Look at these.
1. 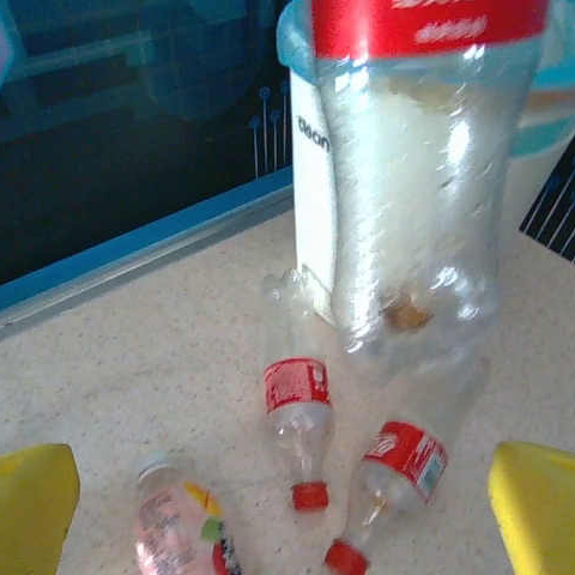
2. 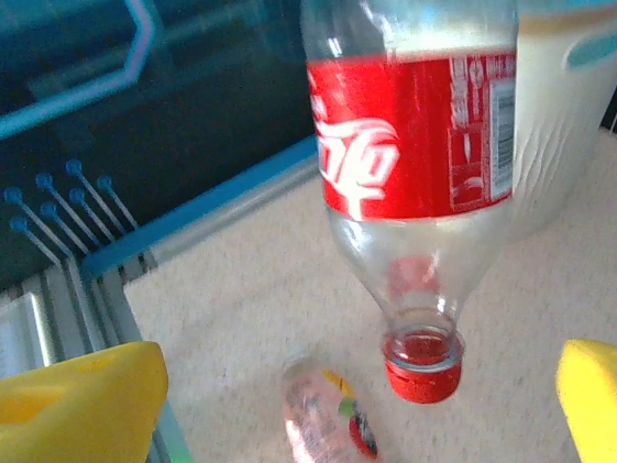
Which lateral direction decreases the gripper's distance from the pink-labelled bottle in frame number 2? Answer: Right
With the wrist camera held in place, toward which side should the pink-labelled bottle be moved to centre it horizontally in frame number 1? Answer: Right
